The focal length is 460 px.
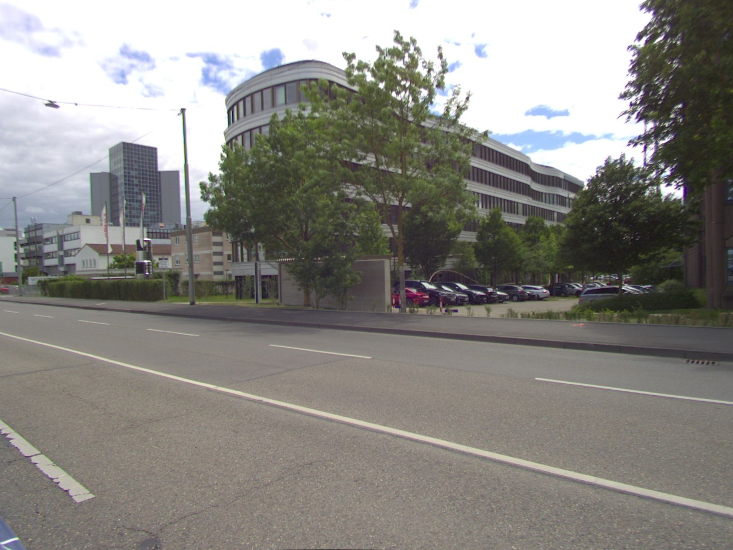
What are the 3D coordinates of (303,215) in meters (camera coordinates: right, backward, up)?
(-3.04, -21.77, 2.79)

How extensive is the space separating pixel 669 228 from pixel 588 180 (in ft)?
16.3

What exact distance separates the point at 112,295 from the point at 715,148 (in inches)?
1346

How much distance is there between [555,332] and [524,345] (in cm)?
128

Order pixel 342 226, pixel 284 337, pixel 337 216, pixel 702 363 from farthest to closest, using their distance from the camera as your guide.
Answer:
pixel 342 226, pixel 337 216, pixel 284 337, pixel 702 363

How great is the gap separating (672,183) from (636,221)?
9365mm

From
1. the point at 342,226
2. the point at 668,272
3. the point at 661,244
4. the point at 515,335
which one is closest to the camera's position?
the point at 515,335

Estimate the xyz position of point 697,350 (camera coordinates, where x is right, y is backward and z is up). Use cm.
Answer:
(581, -850, -129)

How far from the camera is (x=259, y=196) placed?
1902cm

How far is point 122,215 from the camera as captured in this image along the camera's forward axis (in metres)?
34.6

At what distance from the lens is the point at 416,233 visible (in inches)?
1548

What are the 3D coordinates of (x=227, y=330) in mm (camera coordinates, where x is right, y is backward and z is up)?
(-4341, -13925, -1674)

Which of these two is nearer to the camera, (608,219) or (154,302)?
(608,219)

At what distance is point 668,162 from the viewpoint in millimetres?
14938

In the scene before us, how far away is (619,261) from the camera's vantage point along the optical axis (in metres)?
26.6

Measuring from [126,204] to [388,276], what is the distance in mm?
25619

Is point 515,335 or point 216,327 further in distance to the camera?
point 216,327

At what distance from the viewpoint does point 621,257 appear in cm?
2579

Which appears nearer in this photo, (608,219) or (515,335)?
(515,335)

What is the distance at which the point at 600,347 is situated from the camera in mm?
9339

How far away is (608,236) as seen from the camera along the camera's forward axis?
24.8 metres

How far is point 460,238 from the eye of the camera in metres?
39.7

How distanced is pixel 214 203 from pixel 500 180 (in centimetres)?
5896
